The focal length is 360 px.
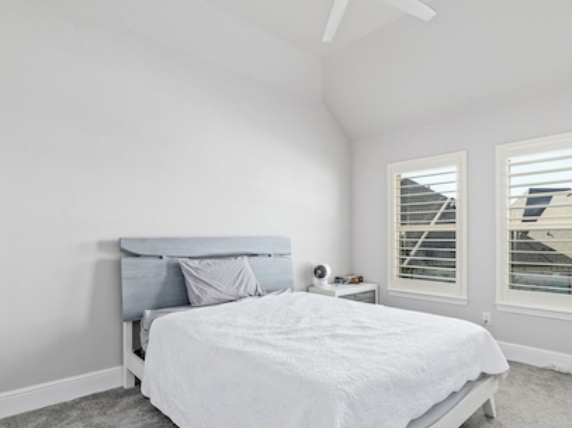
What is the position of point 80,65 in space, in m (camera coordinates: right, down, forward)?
(-1.41, -1.03, 2.78)

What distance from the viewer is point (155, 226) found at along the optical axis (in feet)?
9.88

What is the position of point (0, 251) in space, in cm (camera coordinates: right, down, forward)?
(-173, 25, 240)

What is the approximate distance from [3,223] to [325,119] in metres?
3.16

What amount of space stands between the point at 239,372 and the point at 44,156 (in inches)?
79.8

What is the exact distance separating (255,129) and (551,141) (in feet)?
8.69

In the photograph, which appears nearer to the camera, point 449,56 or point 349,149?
point 449,56

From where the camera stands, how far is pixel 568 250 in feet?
9.05

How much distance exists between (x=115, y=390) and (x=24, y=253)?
113cm

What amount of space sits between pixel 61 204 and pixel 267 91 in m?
2.14

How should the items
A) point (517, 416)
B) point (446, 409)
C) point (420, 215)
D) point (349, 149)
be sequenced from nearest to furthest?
point (446, 409) → point (517, 416) → point (420, 215) → point (349, 149)

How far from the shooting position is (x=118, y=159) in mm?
2878

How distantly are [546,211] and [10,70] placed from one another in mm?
4034

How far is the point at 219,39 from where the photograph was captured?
333cm

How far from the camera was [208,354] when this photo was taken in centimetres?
176

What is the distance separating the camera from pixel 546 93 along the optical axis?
2.95m

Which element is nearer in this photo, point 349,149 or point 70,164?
point 70,164

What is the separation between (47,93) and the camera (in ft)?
8.62

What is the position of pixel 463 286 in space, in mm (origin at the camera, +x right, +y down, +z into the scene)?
(1770, 732, 3413)

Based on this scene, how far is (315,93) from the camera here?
419 centimetres

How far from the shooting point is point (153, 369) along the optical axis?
225cm

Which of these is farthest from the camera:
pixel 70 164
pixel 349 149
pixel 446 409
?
pixel 349 149

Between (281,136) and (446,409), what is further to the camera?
(281,136)
